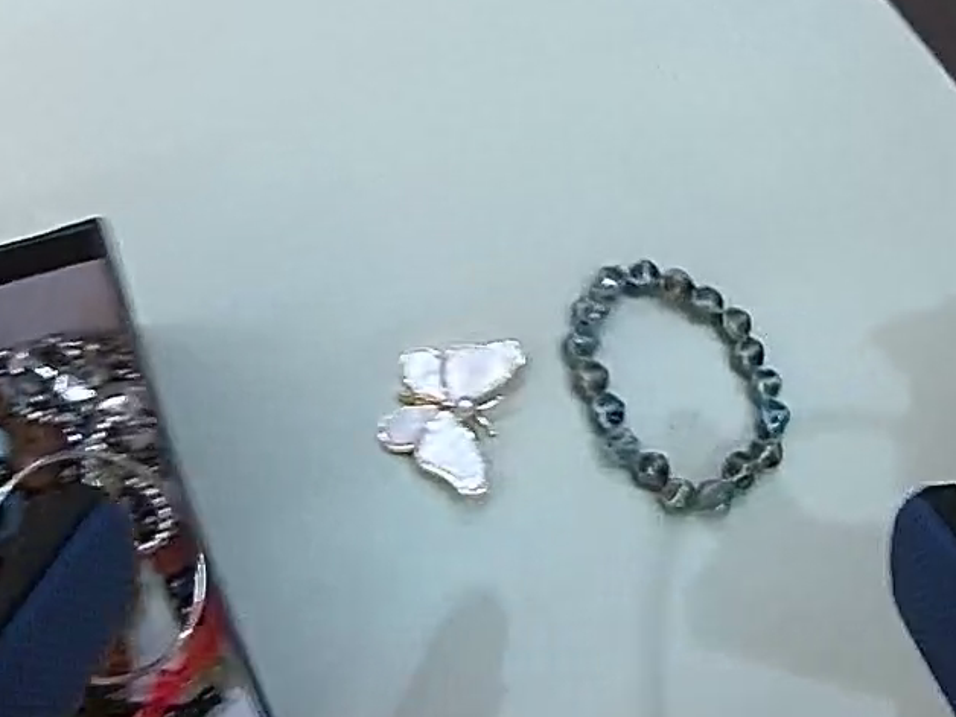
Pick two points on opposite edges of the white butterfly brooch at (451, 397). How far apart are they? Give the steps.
Real size ≈ 3.4 cm
Endpoints: (428, 474), (468, 346)
Size in pixels = √((468 − 428)² + (474 − 346)²) = 134 px
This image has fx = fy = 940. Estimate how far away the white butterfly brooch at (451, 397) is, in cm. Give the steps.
Depth = focal length × real size / size in pixels = 940 × 3.4 / 134 = 23.9 cm
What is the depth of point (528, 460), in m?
0.231
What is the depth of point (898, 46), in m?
0.320
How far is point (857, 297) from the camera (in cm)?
27.1
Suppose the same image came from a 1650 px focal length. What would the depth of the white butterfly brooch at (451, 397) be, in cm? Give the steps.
Depth = focal length × real size / size in pixels = 1650 × 3.4 / 134 = 41.9 cm
